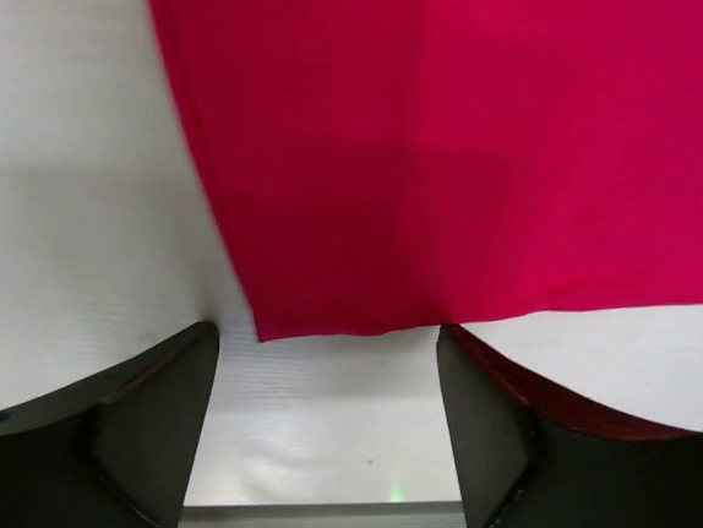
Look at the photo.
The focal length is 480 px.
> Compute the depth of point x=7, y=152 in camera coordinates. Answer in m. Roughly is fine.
around 0.10m
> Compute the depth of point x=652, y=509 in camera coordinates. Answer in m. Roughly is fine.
around 0.05m
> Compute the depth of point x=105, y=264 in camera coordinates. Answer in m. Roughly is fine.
around 0.13m
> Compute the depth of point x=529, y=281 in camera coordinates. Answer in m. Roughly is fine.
around 0.15m
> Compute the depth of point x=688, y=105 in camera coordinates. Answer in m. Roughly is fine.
around 0.11m
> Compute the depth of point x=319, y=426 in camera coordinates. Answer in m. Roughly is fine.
around 0.19m
